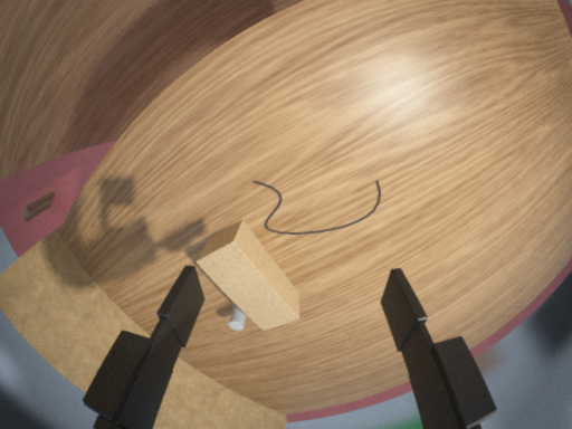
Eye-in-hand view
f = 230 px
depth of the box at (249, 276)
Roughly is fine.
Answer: About 312 mm from the camera.
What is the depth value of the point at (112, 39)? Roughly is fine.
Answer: 262 mm from the camera.
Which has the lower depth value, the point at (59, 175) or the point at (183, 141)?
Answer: It's the point at (183, 141).
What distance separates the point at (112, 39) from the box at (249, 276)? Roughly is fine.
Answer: Around 544 mm.
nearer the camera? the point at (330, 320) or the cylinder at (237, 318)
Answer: That would be the cylinder at (237, 318).
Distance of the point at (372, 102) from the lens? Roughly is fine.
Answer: 272 mm or so.
